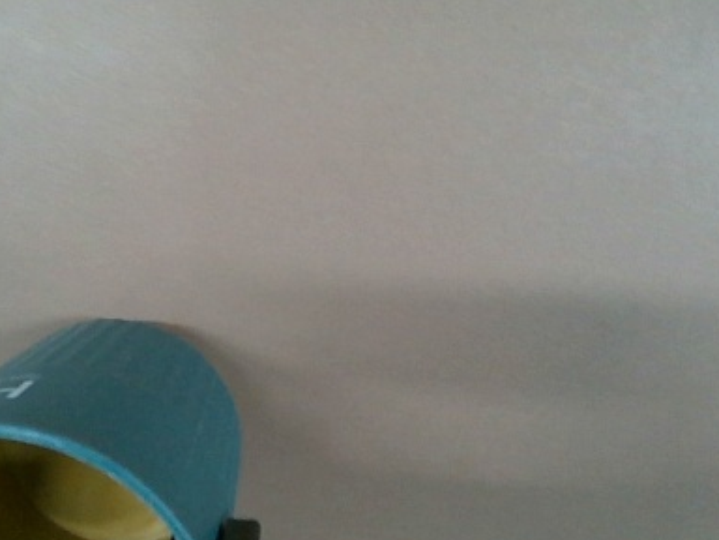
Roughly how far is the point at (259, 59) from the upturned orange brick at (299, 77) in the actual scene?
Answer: I don't see an upturned orange brick.
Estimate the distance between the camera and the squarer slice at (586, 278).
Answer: I can't spot any squarer slice.
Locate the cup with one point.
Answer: (70, 420)
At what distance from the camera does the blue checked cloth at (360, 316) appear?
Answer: I don't see the blue checked cloth anywhere in the frame.
